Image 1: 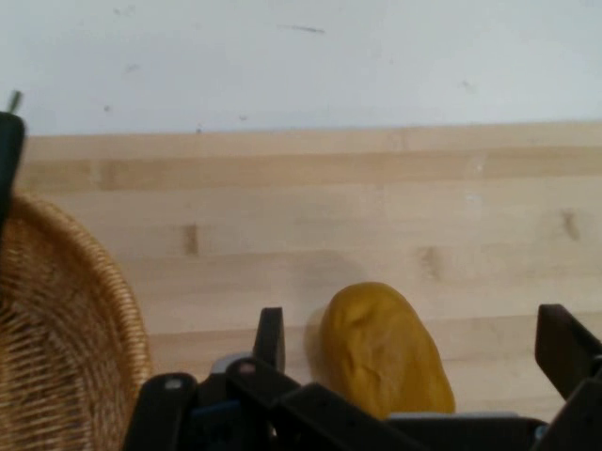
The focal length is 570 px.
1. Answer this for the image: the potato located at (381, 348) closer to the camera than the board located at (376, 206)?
Yep
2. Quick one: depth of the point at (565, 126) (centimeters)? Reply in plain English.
Depth: 42.6 centimetres.
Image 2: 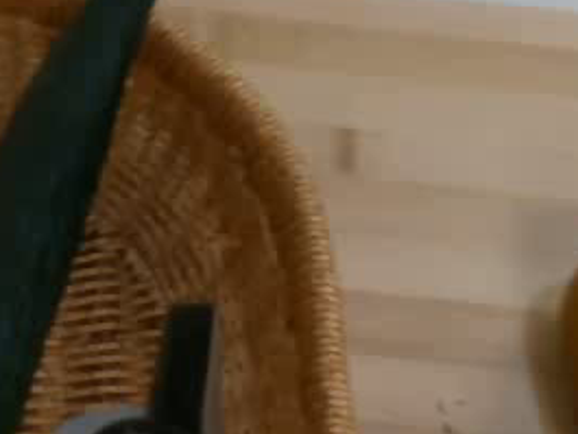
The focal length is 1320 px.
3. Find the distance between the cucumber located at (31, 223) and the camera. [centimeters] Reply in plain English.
The cucumber located at (31, 223) sits about 40.1 centimetres away.
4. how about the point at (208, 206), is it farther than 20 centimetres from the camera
Yep
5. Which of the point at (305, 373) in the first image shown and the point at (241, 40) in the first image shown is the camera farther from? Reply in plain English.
The point at (241, 40) in the first image shown is farther.
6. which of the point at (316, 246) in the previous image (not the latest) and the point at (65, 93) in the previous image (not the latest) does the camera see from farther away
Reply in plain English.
The point at (65, 93) in the previous image (not the latest) is more distant.
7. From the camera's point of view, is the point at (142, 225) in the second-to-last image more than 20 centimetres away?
Yep
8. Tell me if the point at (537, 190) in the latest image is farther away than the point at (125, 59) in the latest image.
Yep
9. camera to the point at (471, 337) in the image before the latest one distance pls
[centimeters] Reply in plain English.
About 34.7 centimetres.
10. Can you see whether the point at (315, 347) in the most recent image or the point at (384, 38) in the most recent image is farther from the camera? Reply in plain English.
That would be the point at (384, 38) in the most recent image.
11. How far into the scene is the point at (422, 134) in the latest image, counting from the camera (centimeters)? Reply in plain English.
It's 51.9 centimetres away.
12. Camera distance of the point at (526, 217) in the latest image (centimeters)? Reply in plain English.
It's 50.5 centimetres away.
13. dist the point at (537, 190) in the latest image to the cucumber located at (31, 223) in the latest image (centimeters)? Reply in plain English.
Around 20.6 centimetres, point to point.
